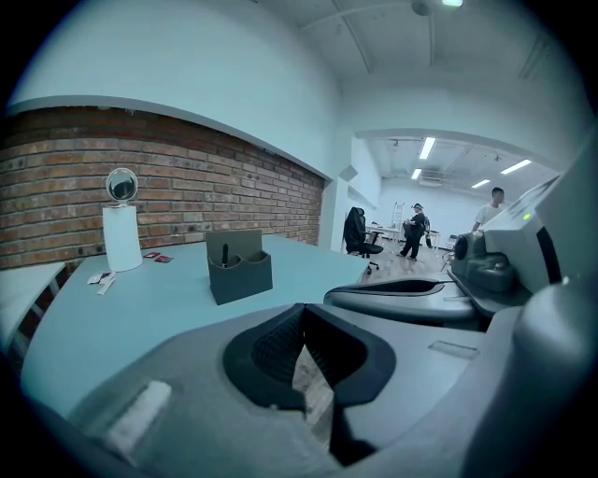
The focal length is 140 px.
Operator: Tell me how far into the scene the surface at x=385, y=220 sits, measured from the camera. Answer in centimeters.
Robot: 501.9
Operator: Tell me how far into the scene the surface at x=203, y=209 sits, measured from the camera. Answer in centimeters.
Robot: 70.1
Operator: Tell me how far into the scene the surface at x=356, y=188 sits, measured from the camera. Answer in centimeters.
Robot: 243.2
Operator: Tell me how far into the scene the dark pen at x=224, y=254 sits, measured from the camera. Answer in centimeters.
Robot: 28.4
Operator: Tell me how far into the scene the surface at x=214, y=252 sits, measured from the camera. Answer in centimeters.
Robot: 31.0
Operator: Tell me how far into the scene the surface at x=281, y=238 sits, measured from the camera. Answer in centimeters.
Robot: 105.2
